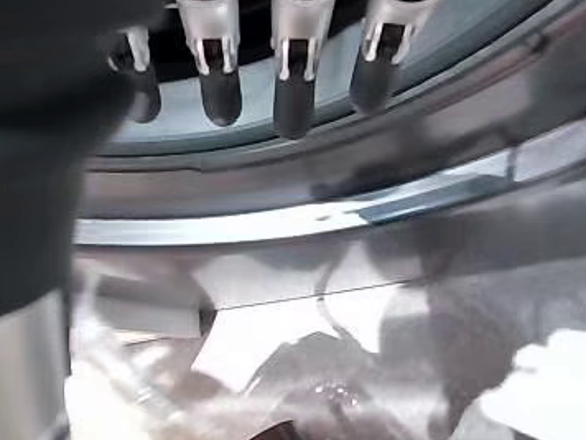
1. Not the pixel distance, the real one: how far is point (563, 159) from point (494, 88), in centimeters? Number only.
6.4
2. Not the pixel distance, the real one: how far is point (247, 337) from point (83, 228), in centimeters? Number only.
39.4
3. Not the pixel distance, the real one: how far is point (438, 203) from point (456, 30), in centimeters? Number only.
10.7
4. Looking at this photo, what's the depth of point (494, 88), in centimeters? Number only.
22.5
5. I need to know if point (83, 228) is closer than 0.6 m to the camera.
yes
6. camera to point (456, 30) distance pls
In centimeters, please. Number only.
20.7
